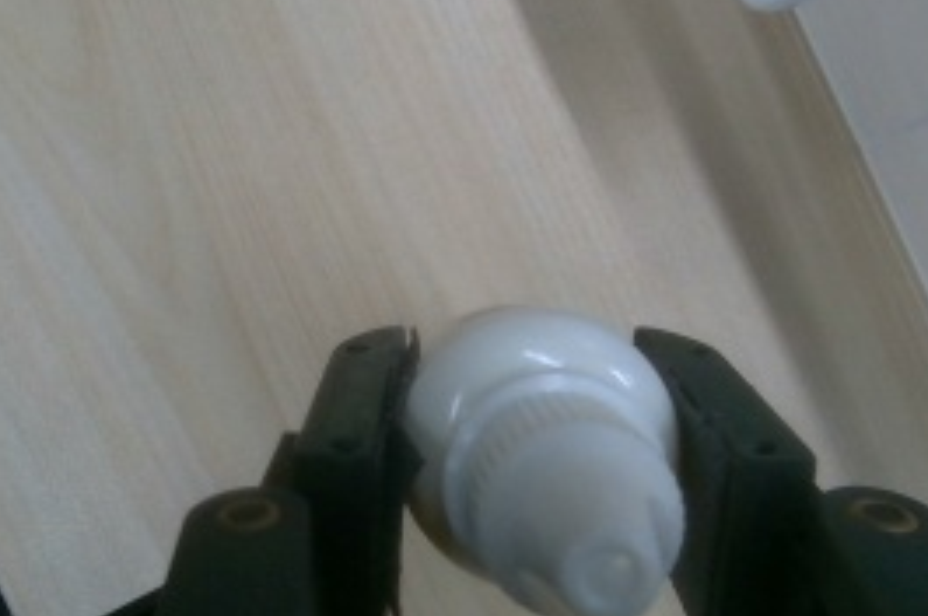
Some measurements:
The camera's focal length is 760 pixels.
For a two-finger grasp, how wide is the small white bottle (mm)? A rough figure will do. Say it as you would aloud.
Twenty-six millimetres

Looking at this photo, what's the depth of the small white bottle (mm)? A rough figure will do. Say it as you would aloud.
Seventy-eight millimetres

